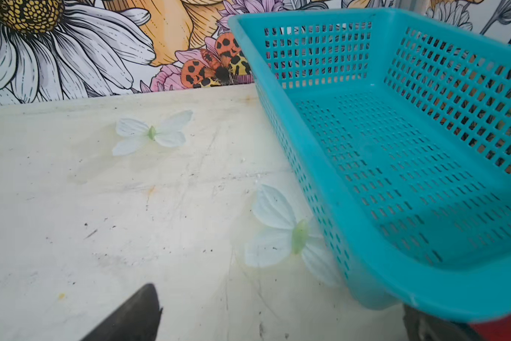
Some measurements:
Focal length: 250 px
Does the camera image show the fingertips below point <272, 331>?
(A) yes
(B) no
(B)
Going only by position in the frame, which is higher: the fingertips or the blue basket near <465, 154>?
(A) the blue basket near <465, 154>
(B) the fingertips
(A)
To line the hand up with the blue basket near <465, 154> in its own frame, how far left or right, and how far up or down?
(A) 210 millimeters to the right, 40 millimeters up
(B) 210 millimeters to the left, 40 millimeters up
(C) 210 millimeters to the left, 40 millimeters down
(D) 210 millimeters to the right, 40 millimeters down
(D)
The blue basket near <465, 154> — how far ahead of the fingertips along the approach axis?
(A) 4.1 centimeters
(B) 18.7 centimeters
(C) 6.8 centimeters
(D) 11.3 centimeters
(B)
